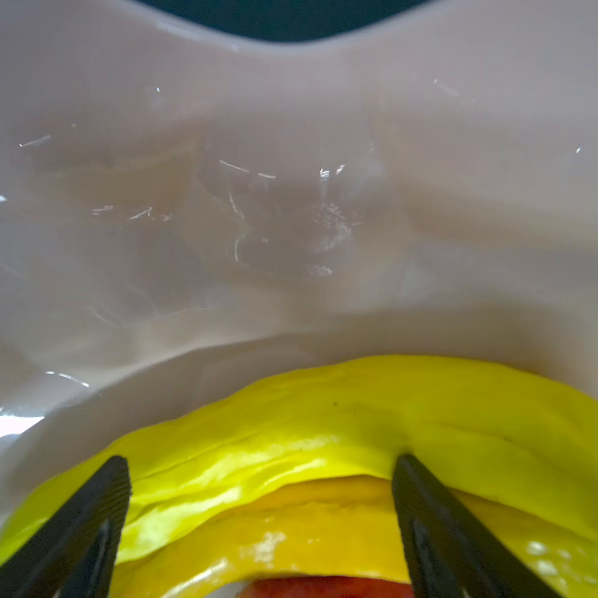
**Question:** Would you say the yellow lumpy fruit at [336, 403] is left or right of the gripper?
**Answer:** right

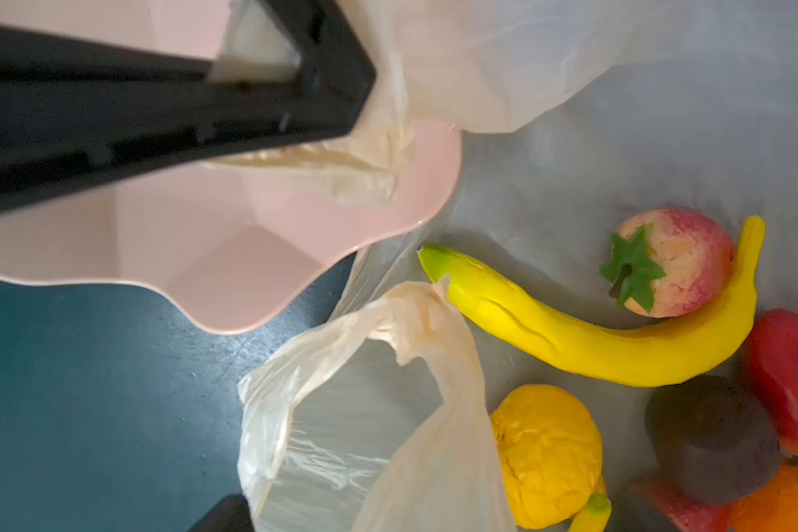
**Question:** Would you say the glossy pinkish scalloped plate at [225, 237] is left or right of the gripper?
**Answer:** left

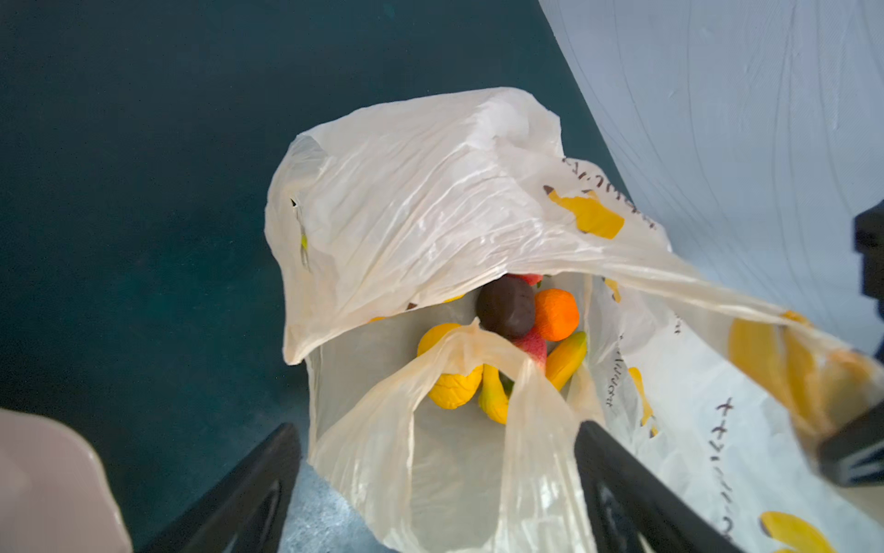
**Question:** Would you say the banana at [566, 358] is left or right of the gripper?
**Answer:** right

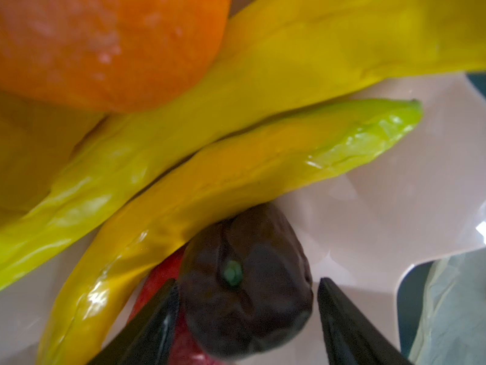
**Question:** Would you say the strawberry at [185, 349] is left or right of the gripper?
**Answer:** left

